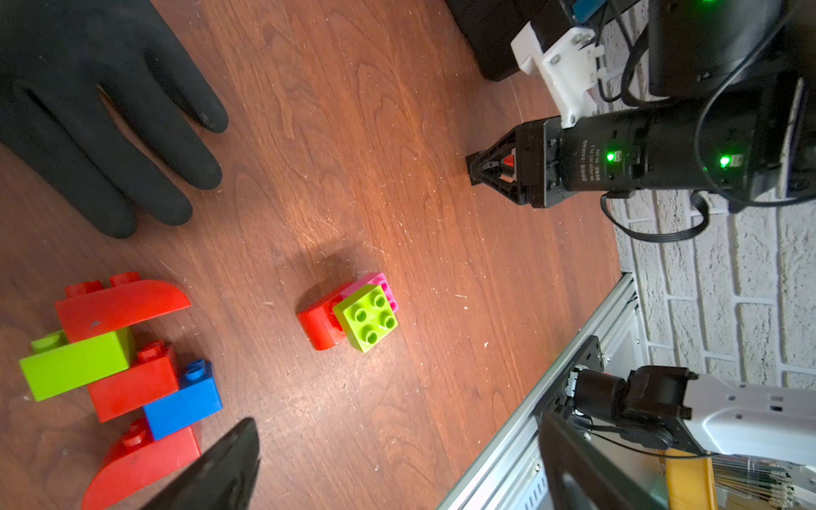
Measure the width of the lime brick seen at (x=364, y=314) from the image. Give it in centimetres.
~3.4 cm

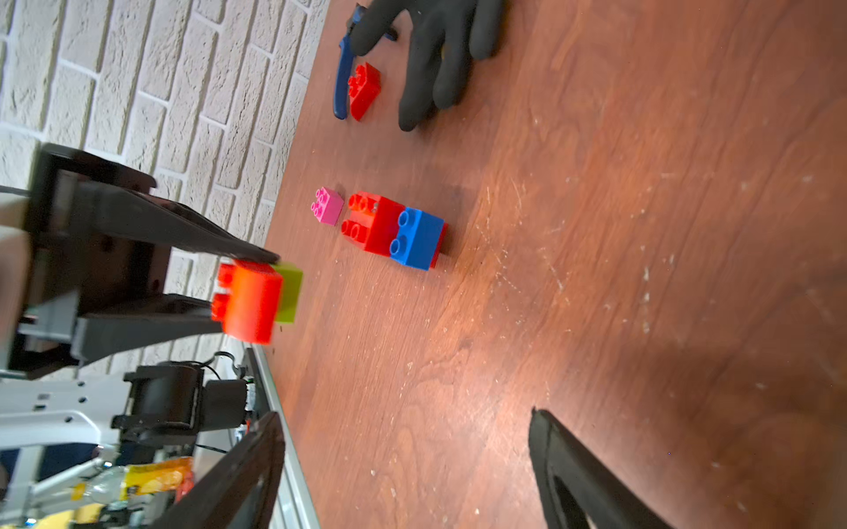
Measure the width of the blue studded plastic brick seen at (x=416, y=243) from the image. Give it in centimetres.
~2.4 cm

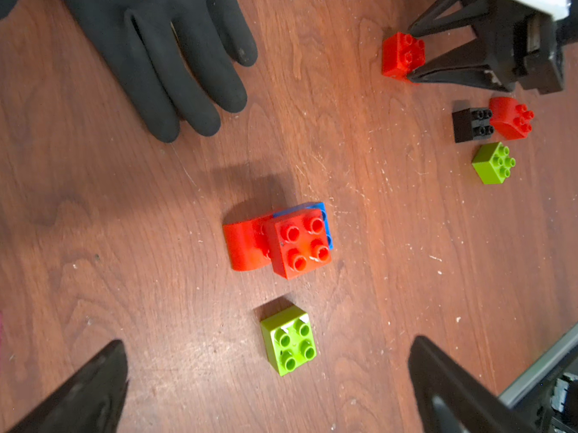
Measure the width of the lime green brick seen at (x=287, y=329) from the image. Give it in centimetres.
~3.4 cm

